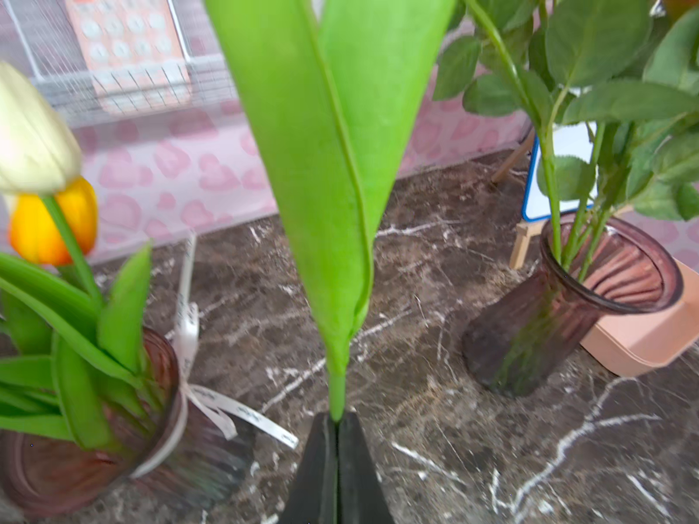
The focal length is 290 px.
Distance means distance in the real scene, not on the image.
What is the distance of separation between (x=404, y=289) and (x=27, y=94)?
43.9cm

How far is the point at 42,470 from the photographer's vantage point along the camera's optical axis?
0.156 meters

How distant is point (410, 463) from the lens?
0.341 metres

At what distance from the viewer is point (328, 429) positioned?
8.2cm

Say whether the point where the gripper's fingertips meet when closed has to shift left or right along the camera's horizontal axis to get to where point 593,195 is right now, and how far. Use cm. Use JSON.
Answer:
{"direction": "right", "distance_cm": 20.4}

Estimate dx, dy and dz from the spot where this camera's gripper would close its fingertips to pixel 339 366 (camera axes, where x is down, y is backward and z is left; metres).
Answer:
(-0.023, 0.013, -0.002)

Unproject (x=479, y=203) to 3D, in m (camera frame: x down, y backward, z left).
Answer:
(-0.109, -0.599, -0.257)

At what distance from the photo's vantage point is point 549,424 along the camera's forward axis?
1.223ft

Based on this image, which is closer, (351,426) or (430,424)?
(351,426)

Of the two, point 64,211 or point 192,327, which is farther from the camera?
point 192,327

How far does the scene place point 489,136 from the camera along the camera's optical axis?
702mm

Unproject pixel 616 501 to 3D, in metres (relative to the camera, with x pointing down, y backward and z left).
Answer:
(0.243, -0.332, -0.288)

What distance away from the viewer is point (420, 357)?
413 millimetres

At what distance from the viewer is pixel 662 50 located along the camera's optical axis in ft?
0.539

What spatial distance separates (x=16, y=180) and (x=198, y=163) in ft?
1.358

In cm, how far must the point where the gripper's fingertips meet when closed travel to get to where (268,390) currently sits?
32.2

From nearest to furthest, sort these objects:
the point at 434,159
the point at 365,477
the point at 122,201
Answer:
the point at 365,477 → the point at 122,201 → the point at 434,159

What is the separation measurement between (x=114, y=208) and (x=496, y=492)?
64.9 centimetres

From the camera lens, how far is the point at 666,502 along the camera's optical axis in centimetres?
33.4

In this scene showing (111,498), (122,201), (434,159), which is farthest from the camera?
(434,159)

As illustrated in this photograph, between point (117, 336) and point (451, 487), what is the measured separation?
0.357 metres

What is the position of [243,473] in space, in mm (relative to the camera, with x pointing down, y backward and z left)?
(224, -327, 121)

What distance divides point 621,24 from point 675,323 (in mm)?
501

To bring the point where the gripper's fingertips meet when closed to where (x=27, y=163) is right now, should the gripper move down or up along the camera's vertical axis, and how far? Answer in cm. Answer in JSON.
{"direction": "up", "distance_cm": 8.4}

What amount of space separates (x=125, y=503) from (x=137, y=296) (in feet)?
1.044

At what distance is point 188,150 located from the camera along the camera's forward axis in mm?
455
